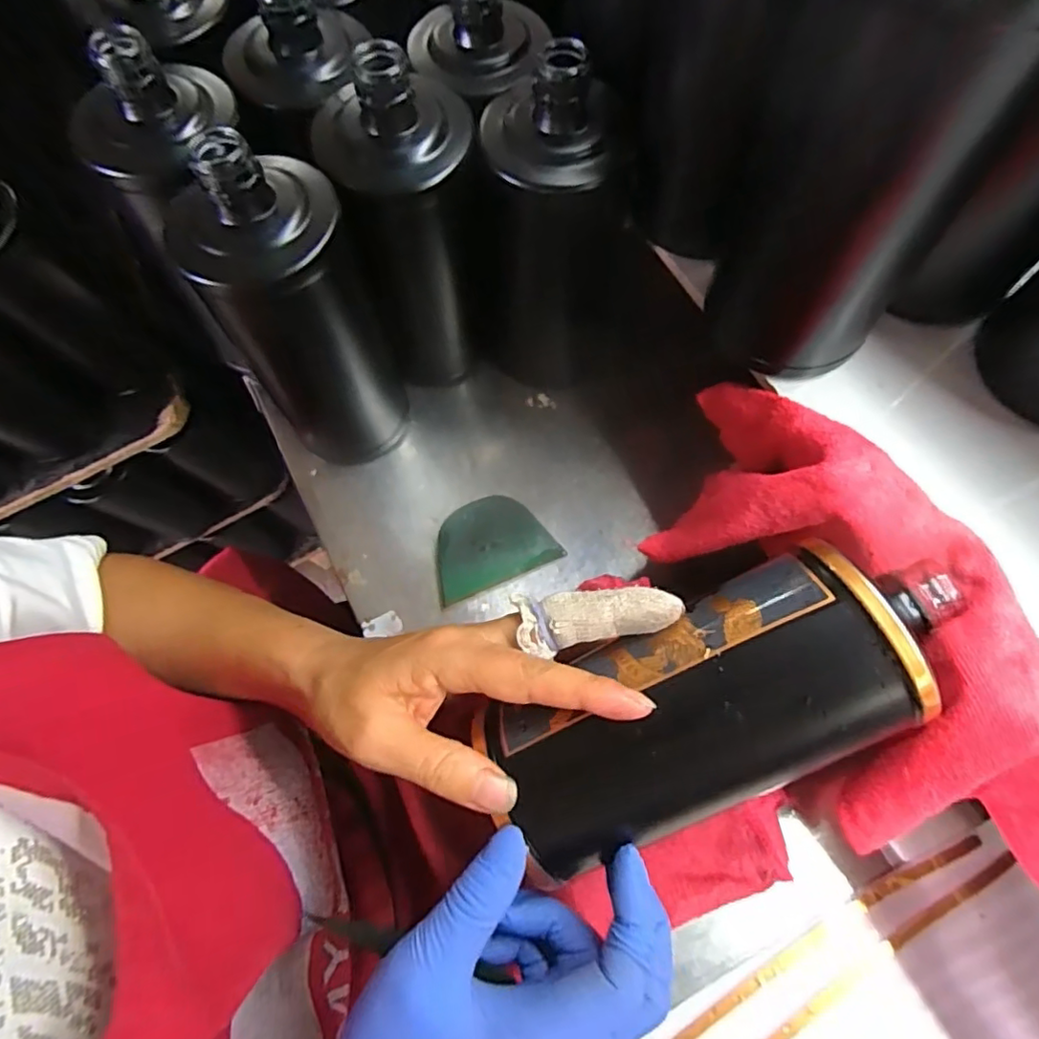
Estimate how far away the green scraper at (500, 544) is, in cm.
38.6
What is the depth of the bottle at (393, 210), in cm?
35.5
